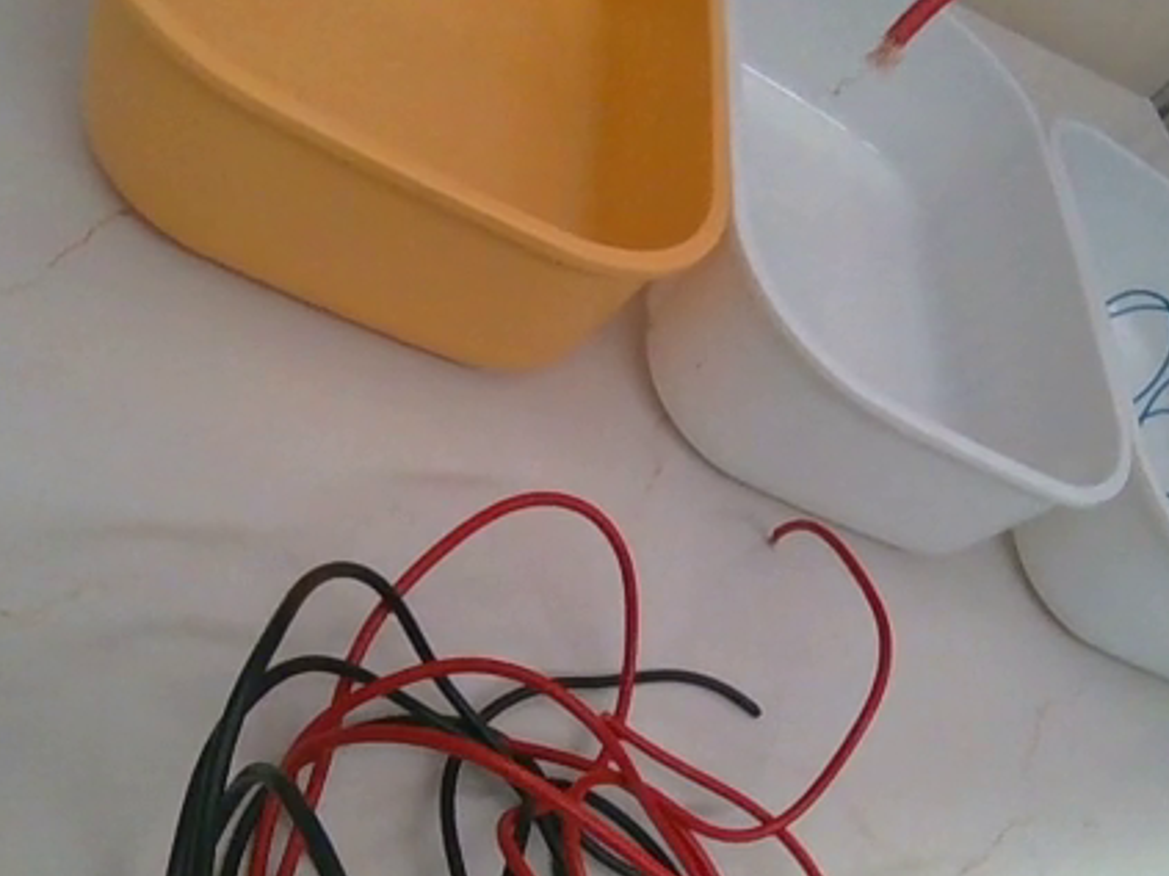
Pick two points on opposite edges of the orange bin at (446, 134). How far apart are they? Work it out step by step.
True size ≈ 15.9 cm
Edges: (95, 147), (725, 147)
Apparent size = 725 - 95 = 630 px
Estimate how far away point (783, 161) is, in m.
0.439
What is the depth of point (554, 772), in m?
0.259
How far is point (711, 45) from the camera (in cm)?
31.9
